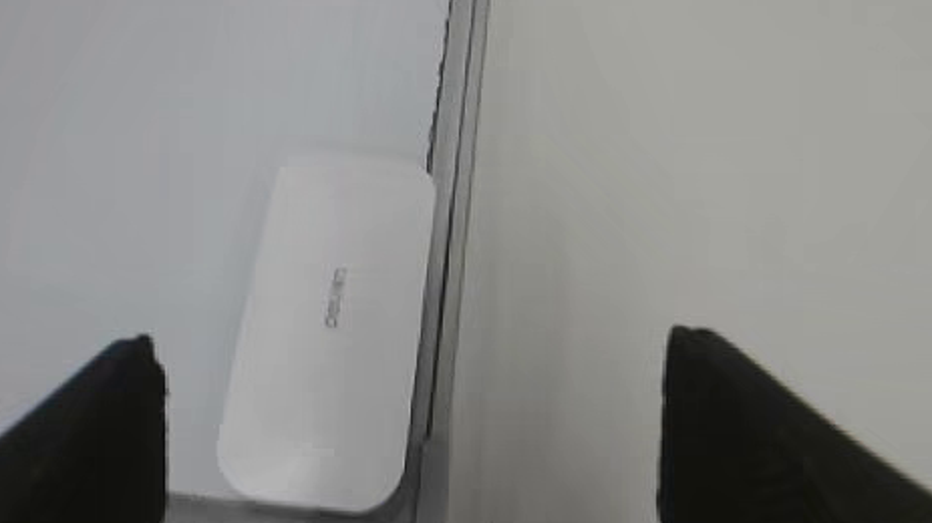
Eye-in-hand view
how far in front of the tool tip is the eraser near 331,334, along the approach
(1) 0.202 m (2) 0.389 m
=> (1)
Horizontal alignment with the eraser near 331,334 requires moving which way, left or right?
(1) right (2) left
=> (2)
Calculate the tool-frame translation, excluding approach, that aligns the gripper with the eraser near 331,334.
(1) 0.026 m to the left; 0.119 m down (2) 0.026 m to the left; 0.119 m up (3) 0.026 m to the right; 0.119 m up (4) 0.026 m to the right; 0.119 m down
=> (1)
